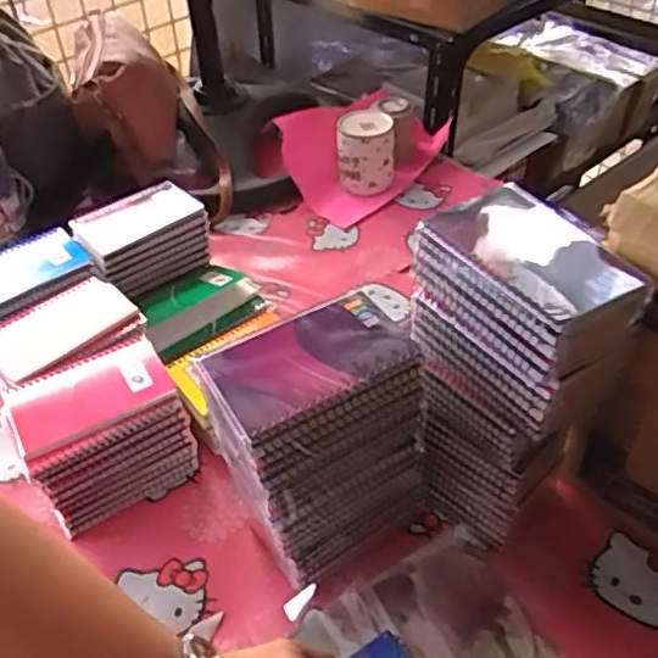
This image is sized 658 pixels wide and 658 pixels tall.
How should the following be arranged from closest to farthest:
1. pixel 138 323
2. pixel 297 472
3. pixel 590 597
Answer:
pixel 297 472 → pixel 590 597 → pixel 138 323

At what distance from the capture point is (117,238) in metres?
0.832

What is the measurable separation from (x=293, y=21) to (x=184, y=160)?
2.125 ft

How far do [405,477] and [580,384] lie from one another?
0.177 m

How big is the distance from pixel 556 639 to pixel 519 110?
1009 millimetres

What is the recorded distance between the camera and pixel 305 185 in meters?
1.022

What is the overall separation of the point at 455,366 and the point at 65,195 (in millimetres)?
678

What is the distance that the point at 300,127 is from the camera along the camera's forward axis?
1026 mm

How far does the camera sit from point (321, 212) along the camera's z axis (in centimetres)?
102.0

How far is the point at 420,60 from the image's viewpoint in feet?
4.828

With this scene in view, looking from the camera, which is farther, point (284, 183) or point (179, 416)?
point (284, 183)

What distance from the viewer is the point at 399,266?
88.7cm

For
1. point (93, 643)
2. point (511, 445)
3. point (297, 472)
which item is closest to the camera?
point (93, 643)

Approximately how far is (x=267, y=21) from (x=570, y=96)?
59.4cm

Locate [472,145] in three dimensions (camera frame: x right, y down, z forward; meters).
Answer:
(0.232, -0.298, 1.136)

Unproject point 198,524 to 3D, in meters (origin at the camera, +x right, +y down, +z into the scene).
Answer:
(-0.120, 0.180, 0.643)

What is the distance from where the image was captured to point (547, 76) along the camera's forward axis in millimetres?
1346

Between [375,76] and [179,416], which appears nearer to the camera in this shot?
[179,416]

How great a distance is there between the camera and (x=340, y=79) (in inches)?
54.43

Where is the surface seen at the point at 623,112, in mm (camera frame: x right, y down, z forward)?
(616, -453, 1465)

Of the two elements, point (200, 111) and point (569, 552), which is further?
point (200, 111)

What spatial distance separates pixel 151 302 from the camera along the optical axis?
0.761 meters

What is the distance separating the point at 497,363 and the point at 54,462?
35.9cm
